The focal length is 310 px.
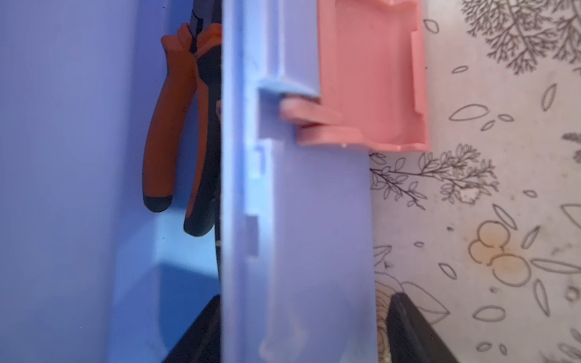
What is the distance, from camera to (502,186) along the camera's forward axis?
3.53 inches

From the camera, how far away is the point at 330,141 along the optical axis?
0.237 ft

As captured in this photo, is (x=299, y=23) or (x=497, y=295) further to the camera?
(x=497, y=295)

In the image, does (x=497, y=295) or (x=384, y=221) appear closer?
(x=497, y=295)

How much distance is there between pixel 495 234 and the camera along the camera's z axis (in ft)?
0.30

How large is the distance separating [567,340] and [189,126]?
15.9cm

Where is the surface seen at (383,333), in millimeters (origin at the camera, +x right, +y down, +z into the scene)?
(33, 50, 114)

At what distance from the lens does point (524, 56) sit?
0.276ft

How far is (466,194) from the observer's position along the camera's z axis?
0.10m

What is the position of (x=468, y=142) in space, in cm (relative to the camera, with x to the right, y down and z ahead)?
(5.8, -1.2, 9.5)

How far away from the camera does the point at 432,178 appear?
4.01 inches

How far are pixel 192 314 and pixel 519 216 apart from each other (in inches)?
5.72

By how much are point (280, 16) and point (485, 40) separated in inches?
2.91

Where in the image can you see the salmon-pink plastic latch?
(370,62)

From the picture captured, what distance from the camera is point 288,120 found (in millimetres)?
66

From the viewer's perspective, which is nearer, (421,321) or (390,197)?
(421,321)

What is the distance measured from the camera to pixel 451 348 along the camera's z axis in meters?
0.10
